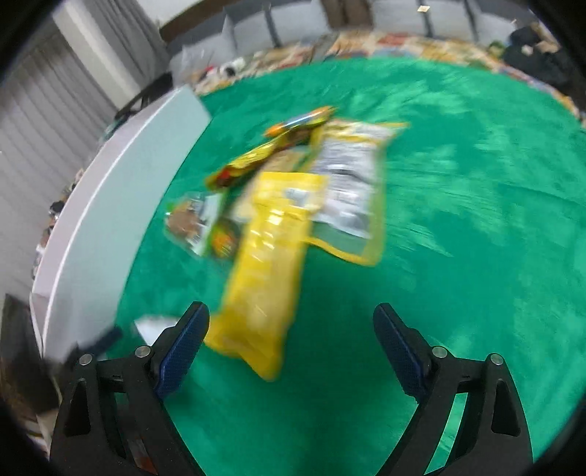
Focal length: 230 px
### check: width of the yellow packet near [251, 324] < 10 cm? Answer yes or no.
yes

